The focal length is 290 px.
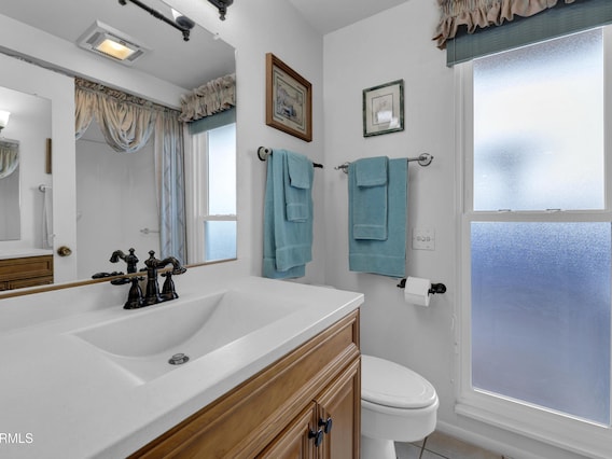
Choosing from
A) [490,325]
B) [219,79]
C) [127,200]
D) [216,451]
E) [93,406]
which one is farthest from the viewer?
[490,325]

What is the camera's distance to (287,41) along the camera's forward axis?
1.64m

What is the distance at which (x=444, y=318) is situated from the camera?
157cm

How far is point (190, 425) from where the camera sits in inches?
17.0

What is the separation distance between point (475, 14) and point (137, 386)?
1888mm

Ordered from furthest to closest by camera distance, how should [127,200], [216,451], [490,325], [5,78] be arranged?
[490,325] > [127,200] > [5,78] > [216,451]

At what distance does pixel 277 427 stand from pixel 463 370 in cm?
132

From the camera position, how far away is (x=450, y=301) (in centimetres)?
155

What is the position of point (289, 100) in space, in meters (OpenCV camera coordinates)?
(-0.10, -0.72, 1.63)

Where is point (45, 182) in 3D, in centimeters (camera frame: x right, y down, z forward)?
(-70, -13, 77)

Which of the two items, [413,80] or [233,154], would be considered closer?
[233,154]

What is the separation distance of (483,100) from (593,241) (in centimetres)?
82

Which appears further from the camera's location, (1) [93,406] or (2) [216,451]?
(2) [216,451]

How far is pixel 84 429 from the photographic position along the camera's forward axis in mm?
342

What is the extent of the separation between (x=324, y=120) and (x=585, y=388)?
6.38ft

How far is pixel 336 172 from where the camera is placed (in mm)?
1949

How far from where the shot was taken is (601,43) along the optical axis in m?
1.26

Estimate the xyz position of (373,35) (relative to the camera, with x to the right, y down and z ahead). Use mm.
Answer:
(406, -1178, 1769)

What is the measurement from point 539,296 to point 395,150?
1.02 metres

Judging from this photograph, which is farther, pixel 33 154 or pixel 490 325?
pixel 490 325

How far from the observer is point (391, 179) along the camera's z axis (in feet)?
5.34

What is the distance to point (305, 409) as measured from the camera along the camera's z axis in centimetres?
71

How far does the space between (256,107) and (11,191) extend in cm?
100
